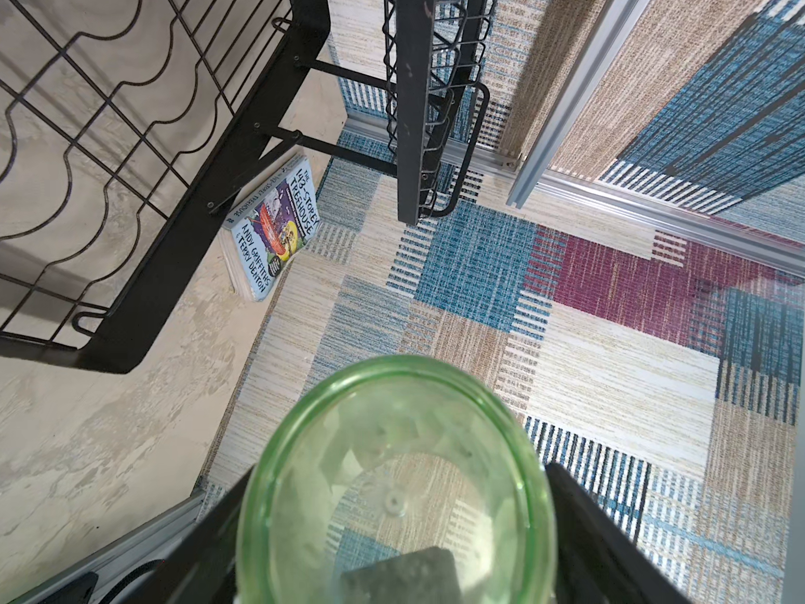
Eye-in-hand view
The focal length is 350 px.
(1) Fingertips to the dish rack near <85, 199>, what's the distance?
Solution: approximately 12.7 inches
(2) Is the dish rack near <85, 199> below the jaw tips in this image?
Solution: no
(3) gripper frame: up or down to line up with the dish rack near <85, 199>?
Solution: up
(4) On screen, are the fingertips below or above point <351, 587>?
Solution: above
